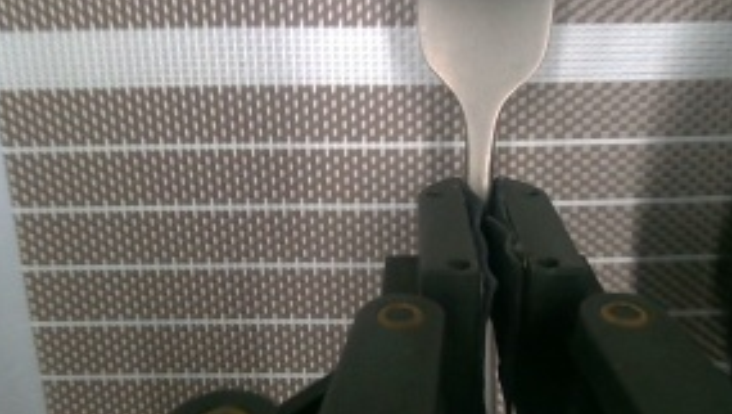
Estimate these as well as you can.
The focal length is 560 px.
<question>How far is point <165, 297> from the fork seen at <484, 9>? A rough figure will do. Reply in plain English.</question>
<answer>roughly 4 inches</answer>
<question>dist point <617, 201> to point <409, 153>? A rough figure will do. Reply in plain English.</question>
<answer>Roughly 2 inches.</answer>
<question>Which is more close to camera, point <409, 153> or the fork seen at <484, 9>? Reply in plain English.</question>
<answer>The fork seen at <484, 9> sits closer.</answer>
<question>If you measured from the camera, would point <383, 142> or point <463, 3> be closer? Reply in plain English.</question>
<answer>point <463, 3></answer>
<question>how far away is point <165, 297> from the camera in this shot
A rough figure will do. Reply in plain English.</question>
<answer>Maybe 5 inches.</answer>
<question>I need the actual distance from point <383, 142> to point <705, 168>, not the on-screen one. A rough figure will do. Reply in plain English.</question>
<answer>The distance is about 3 inches.</answer>
<question>I need to know if point <417, 160> is closer than 2.1 inches to the camera. (yes/no)</question>
<answer>no</answer>
<question>More than 2 inches between the camera and point <617, 201>? (yes/no)</question>
<answer>yes</answer>
